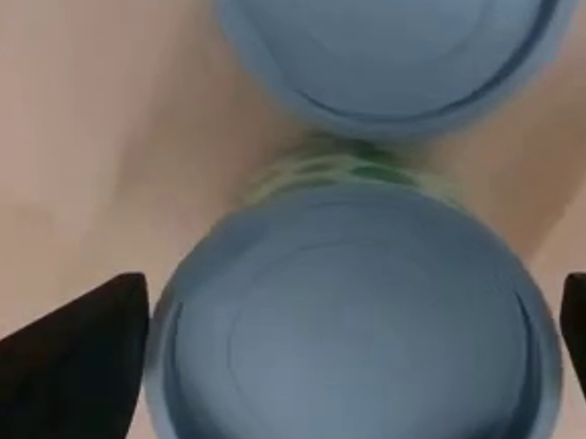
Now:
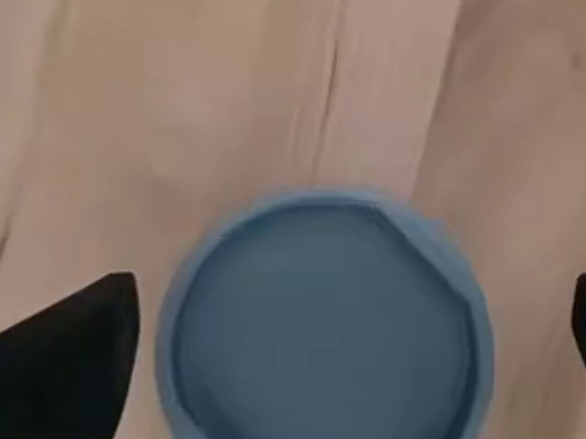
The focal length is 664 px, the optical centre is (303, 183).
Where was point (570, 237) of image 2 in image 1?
out of view
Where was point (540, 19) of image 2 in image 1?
out of view
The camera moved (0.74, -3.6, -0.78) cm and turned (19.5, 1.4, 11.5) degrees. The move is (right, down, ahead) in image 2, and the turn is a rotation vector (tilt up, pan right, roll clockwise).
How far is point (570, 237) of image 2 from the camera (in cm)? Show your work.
In image 1: out of view, so can't triangulate
Depth ≈ 15.5 cm
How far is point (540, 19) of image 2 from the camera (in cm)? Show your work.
In image 1: out of view, so can't triangulate
Depth ≈ 16.0 cm
